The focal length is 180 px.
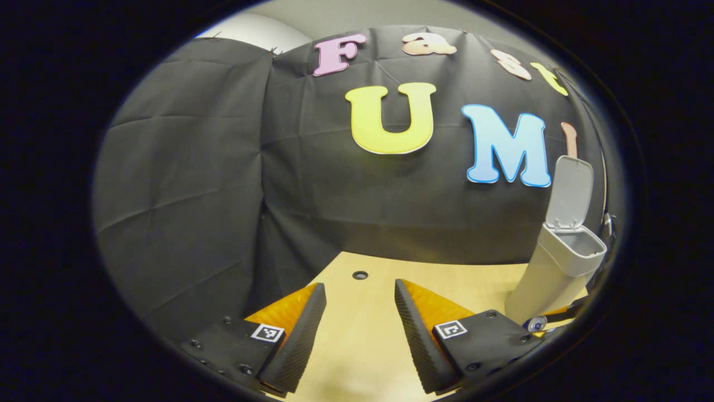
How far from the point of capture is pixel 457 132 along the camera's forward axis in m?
0.499

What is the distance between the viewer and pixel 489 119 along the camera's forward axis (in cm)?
43.4

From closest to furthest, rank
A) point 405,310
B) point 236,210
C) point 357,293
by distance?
point 405,310
point 357,293
point 236,210

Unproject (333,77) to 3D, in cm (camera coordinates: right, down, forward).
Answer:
(-11.1, -64.9, 59.3)

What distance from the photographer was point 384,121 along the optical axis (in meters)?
0.581

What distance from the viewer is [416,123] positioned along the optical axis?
0.537m

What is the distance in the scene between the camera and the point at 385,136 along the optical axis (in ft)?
1.930

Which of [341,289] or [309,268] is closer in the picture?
[341,289]

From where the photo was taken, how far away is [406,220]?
640mm

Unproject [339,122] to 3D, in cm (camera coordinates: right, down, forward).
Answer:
(-7.3, -37.8, 64.0)

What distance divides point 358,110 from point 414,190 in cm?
40.4

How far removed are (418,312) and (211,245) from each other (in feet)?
2.700

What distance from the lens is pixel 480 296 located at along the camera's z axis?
408mm

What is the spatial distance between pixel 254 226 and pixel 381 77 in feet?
3.199

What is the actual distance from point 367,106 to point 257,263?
1025 millimetres

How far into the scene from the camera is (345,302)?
0.458 metres

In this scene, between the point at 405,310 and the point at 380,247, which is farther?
the point at 380,247

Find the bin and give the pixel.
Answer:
[552, 273]
